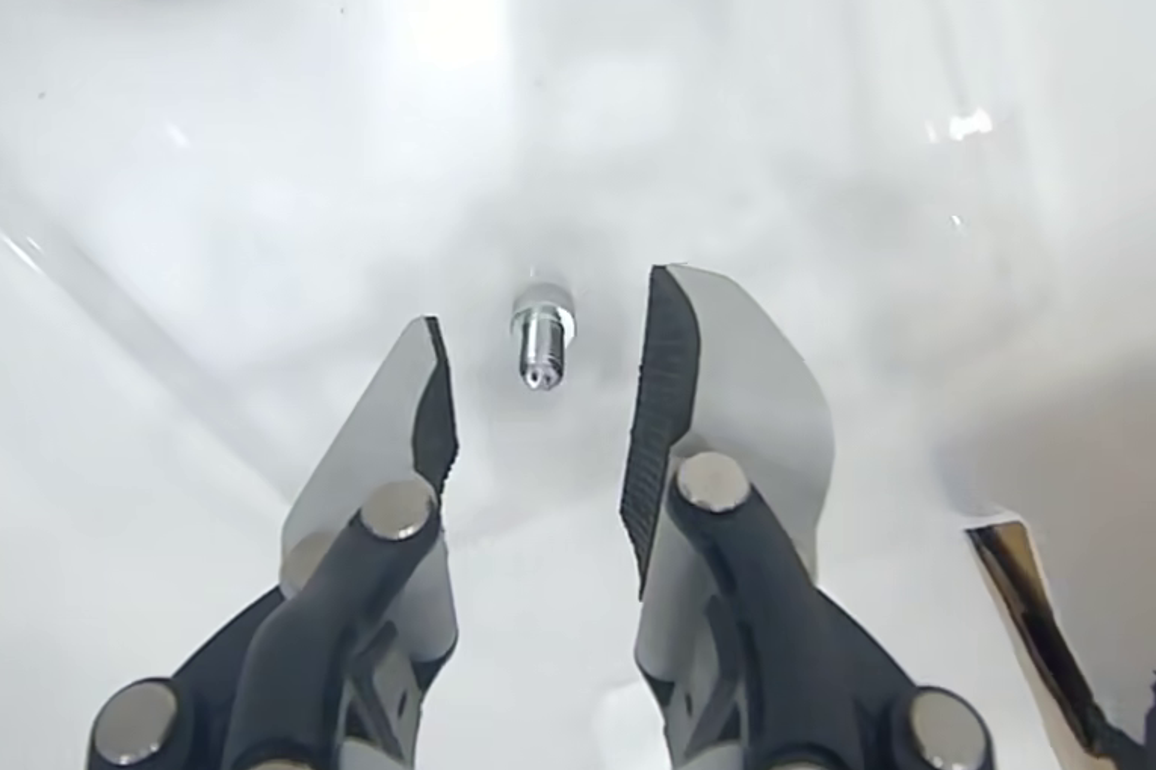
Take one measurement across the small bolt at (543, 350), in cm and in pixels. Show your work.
True size ≈ 2.2 cm
Edges: (543, 281), (543, 390)
Size in pixels = 390 - 281 = 109 px
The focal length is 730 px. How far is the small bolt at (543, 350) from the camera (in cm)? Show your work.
Distance from the camera = focal length * true size / size in pixels = 730 * 2.2 / 109 = 14.7 cm
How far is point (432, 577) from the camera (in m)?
0.084
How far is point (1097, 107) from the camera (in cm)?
12.8
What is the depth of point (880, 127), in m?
0.131
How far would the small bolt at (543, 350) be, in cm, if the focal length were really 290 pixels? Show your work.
Distance from the camera = focal length * true size / size in pixels = 290 * 2.2 / 109 = 5.9 cm
